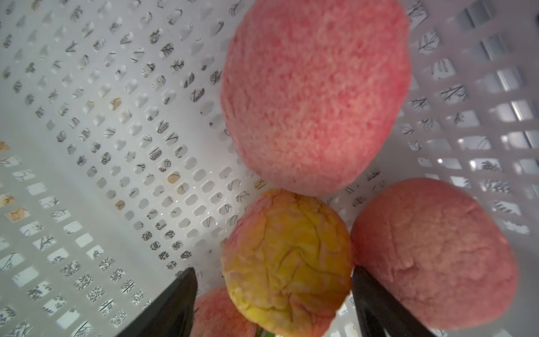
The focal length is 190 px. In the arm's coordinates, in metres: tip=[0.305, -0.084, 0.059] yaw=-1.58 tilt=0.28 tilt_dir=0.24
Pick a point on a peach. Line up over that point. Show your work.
Peach: pixel (289, 256)
Spot straight below the gripper: (273, 277)
Offset right in the image ≈ 0.007 m
Offset up in the image ≈ 0.018 m
Image right, in the arm's axes = (cos(yaw), sin(yaw)) = (cos(-1.58), sin(-1.58)) = (-0.009, -1.000)
Image up, in the arm's axes = (-sin(yaw), cos(yaw)) = (1.000, -0.009)
Move = offset right × image right + offset up × image up = 0.007 × (-0.009, -1.000) + 0.018 × (1.000, -0.009) = (0.018, -0.007) m
Goal = tip + move = (0.305, -0.084) + (0.018, -0.007) = (0.323, -0.091) m
Length of the move = √(0.018² + (-0.007)²) = 0.019 m
Lined up before the move (within 0.02 m)? 0.019 < 0.02, so yes
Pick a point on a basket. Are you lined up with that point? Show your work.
Basket: pixel (87, 146)
Spot straight below the gripper: (273, 277)
Offset right in the image ≈ -0.136 m
Offset up in the image ≈ 0.057 m
Image right, in the arm's axes = (cos(yaw), sin(yaw)) = (cos(-1.58), sin(-1.58)) = (-0.009, -1.000)
Image up, in the arm's axes = (-sin(yaw), cos(yaw)) = (1.000, -0.009)
Move = offset right × image right + offset up × image up = -0.136 × (-0.009, -1.000) + 0.057 × (1.000, -0.009) = (0.058, 0.135) m
Goal = tip + move = (0.305, -0.084) + (0.058, 0.135) = (0.363, 0.051) m
Length of the move = √(0.058² + 0.135²) = 0.147 m
Lined up (within 0.02 m)? 0.147 ≥ 0.02, so no
